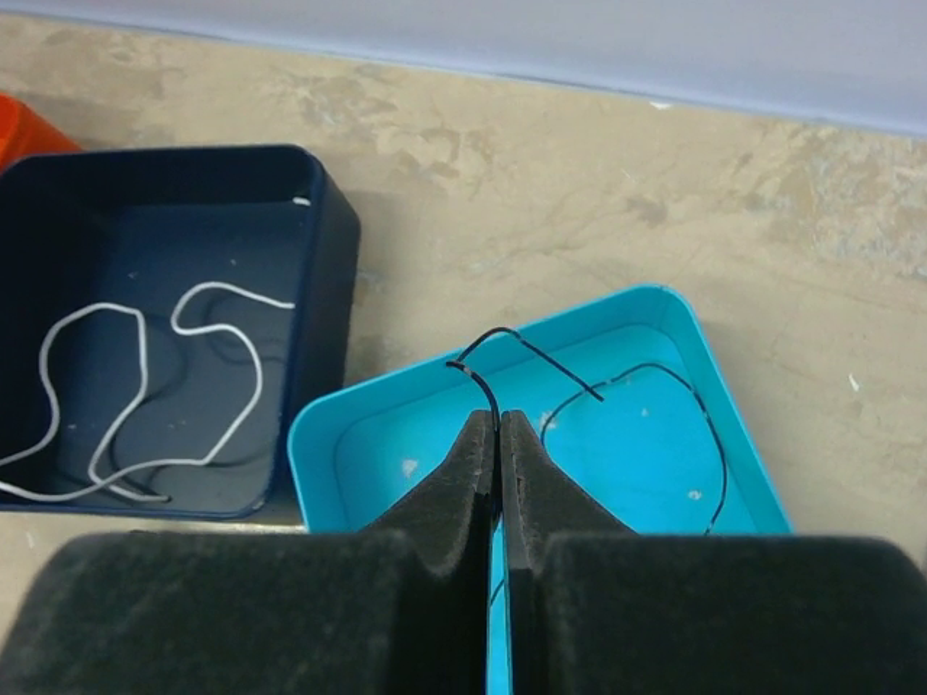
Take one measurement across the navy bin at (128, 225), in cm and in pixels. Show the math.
Actual span: about 19.2 cm
Edges: (126, 515), (143, 150)
Apparent span = sqrt((143 - 126)^2 + (515 - 150)^2) = 365 px
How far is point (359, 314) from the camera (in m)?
0.347
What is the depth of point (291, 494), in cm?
27.8
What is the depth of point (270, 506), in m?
0.270
